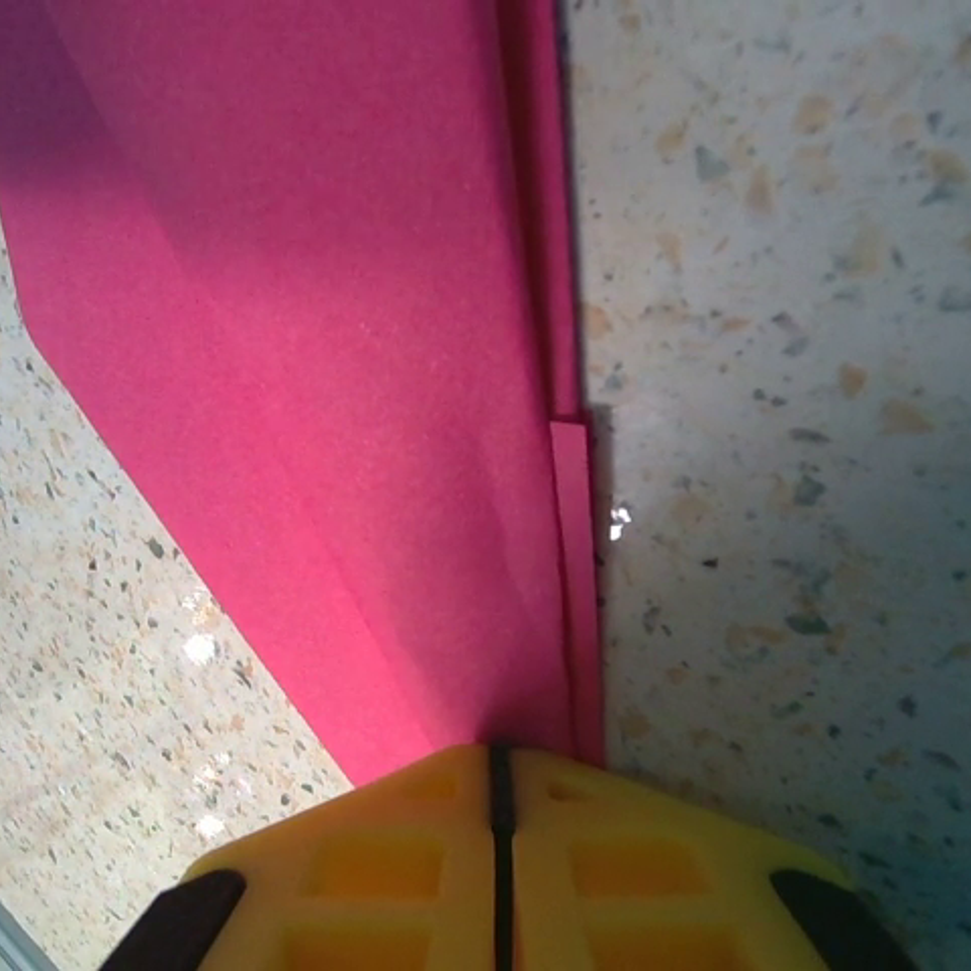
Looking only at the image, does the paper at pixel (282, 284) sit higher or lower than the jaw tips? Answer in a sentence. In the image, the paper at pixel (282, 284) appears higher than the jaw tips.
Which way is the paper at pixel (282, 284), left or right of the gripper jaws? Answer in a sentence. For the paper, it's left.
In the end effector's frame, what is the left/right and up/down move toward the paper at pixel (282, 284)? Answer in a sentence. It's 2.4 cm left and 5.5 cm up in the gripper's frame.
